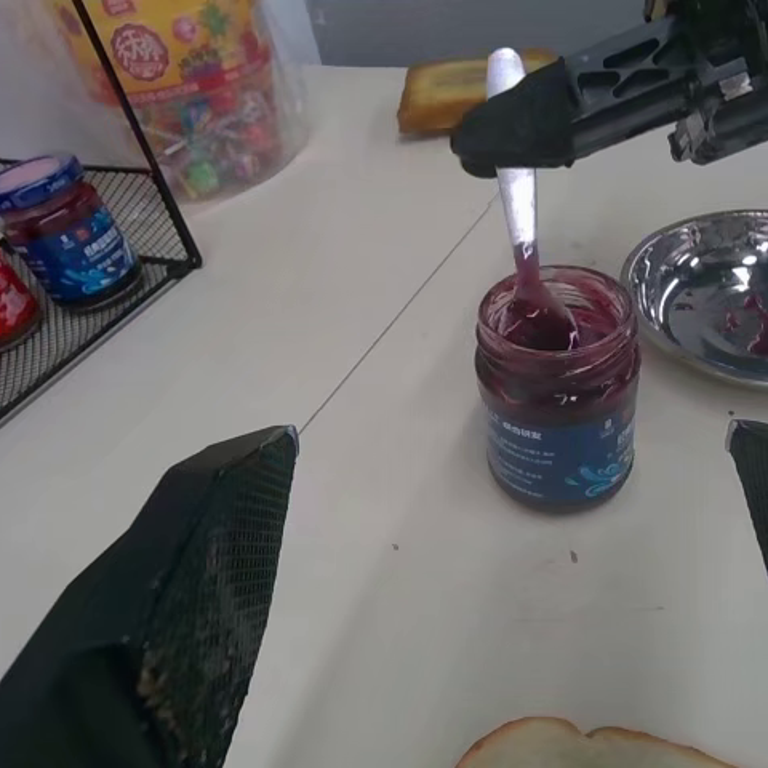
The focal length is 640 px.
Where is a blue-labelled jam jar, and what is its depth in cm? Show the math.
Location: (55, 220)
Edge pixels: (22, 257), (105, 207)
Size in the image = sqrt((105 - 22)^2 + (257 - 207)^2) = 97 px
Physical size: about 5.5 cm
Distance = focal length * physical size / size in the image = 640 * 5.5 / 97 = 36.3 cm
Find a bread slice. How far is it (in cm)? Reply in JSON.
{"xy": [442, 92], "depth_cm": 53.8}
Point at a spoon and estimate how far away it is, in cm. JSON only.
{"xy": [538, 320], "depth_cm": 21.9}
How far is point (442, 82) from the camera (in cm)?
55.7
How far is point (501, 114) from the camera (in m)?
0.192
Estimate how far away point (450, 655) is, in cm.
21.4
